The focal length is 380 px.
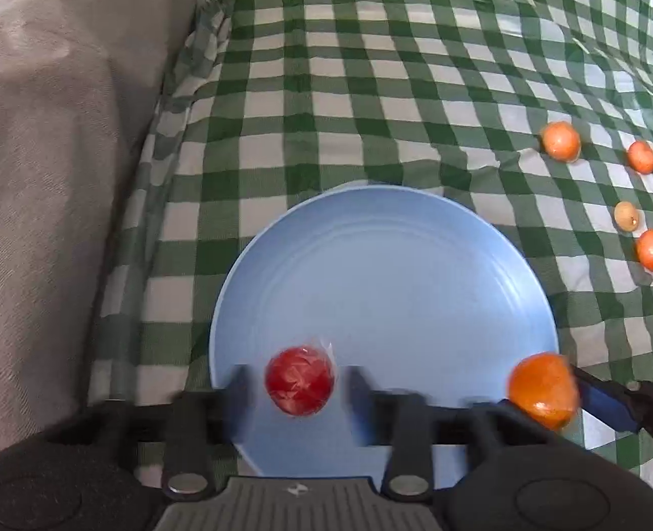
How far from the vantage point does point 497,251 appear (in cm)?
22.3

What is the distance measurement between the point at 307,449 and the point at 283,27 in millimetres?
409

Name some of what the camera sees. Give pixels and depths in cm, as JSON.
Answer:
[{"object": "grey covered armrest", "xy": [24, 158], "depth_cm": 12.7}, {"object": "wrapped red fruit", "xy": [300, 386], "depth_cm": 16.3}, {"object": "light blue plate", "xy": [392, 269], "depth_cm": 22.8}]

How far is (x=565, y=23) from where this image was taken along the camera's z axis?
0.38 m

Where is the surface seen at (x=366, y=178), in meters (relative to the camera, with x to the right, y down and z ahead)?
(0.029, -0.063, 0.266)

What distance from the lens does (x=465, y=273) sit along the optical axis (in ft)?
0.75

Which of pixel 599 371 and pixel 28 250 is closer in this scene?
pixel 28 250

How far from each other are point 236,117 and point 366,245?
15.9cm

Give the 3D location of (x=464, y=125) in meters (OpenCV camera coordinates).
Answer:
(0.125, -0.127, 0.308)

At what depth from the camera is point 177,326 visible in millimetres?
206

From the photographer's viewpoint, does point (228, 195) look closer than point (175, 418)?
No

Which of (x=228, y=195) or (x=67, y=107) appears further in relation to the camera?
(x=228, y=195)

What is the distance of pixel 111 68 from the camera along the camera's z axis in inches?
7.18

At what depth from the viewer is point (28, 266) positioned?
0.12 m

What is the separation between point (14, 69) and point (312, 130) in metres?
0.22

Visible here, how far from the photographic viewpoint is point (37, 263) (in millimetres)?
123

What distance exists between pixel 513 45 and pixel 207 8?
36.5 centimetres

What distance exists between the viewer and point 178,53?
0.29m
